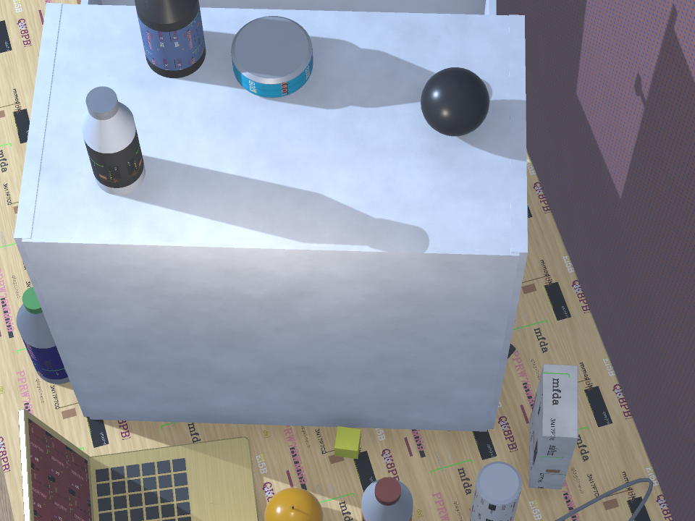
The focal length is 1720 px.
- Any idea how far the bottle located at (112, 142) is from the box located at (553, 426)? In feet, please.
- Approximately 2.1 feet
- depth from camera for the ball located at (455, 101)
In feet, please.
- Approximately 5.6 feet
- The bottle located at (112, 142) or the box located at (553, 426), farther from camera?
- The box
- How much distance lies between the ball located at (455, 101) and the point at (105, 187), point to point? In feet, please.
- Approximately 1.2 feet
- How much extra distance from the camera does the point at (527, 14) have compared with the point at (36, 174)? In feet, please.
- Approximately 2.9 feet
